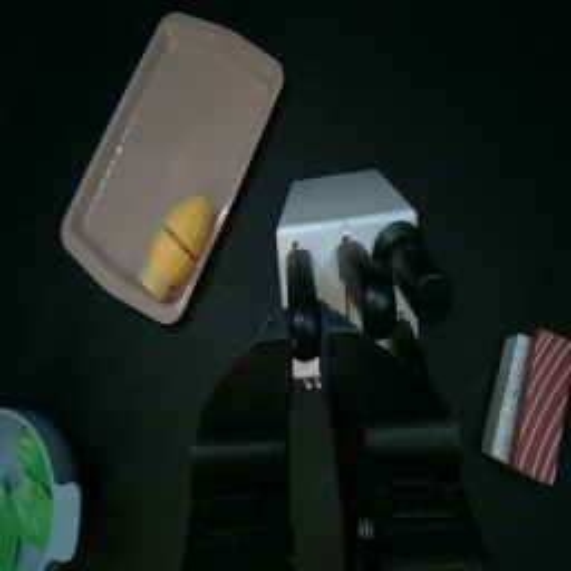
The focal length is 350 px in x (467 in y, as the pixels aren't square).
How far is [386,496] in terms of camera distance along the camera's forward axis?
0.07 meters

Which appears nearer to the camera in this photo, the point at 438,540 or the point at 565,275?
the point at 438,540

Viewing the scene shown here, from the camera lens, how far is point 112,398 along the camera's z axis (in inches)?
12.38

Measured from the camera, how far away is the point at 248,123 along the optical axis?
12.57 inches

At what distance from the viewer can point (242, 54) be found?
1.085 feet

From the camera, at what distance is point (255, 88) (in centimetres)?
32.3

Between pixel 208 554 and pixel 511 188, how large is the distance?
30.7cm

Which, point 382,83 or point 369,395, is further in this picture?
point 382,83

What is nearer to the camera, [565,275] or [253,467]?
[253,467]

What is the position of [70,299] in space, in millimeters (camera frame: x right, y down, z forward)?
(-209, 10, 338)

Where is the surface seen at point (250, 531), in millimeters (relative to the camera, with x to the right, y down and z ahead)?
(-7, 35, 67)

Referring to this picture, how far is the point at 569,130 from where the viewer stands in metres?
0.28

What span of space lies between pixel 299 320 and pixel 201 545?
61 millimetres

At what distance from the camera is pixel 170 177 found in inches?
12.88

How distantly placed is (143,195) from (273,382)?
28.6 centimetres

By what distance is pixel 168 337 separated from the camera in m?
0.32

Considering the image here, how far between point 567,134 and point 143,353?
382 millimetres

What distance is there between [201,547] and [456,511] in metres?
0.05

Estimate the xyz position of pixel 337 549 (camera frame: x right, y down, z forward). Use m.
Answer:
(0.042, 0.157, 0.276)

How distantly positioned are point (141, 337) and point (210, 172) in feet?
0.42

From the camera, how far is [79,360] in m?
0.33
